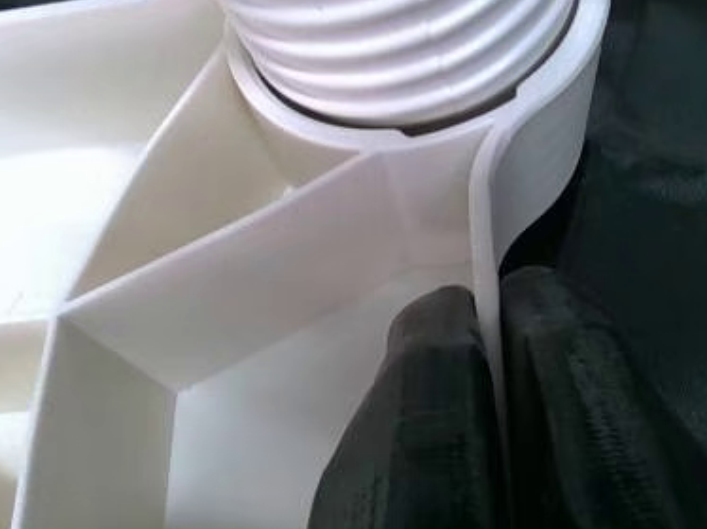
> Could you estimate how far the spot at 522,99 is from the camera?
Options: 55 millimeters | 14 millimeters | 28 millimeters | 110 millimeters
110 millimeters
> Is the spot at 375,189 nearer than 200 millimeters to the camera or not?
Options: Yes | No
Yes
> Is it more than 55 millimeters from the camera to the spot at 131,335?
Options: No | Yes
Yes
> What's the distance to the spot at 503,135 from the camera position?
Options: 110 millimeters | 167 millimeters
110 millimeters
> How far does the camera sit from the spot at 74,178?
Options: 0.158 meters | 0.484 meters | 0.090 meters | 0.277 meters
0.158 meters
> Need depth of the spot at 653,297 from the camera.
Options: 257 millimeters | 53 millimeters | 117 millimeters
117 millimeters
